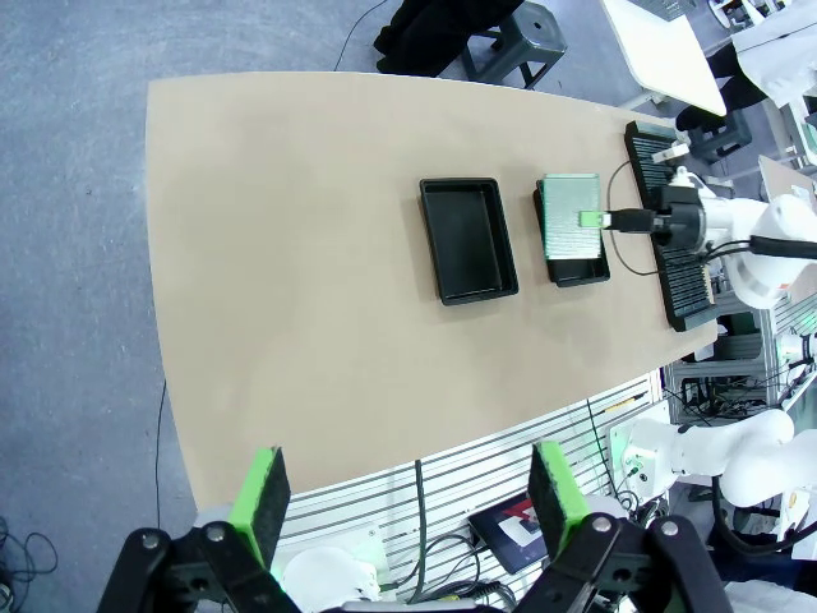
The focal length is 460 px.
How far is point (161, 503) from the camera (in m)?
1.206
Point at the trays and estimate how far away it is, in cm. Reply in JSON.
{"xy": [469, 240], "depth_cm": 71.0}
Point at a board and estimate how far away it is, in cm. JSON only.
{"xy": [567, 206], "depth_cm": 60.1}
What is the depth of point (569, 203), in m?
0.599
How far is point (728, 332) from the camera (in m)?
2.348
